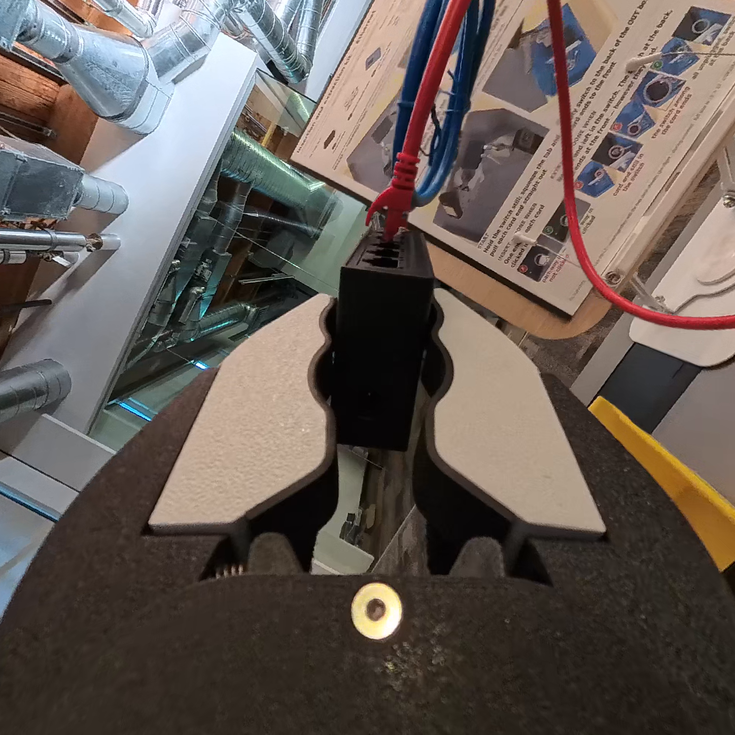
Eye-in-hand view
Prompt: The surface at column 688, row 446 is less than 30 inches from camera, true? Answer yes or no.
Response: Yes.

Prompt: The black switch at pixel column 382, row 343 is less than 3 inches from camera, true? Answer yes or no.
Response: No.

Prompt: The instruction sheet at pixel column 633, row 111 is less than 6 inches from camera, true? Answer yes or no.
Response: No.

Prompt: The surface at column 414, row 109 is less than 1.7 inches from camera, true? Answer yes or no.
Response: No.

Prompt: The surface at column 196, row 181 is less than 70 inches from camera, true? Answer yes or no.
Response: No.

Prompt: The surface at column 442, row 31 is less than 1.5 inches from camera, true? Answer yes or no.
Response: No.

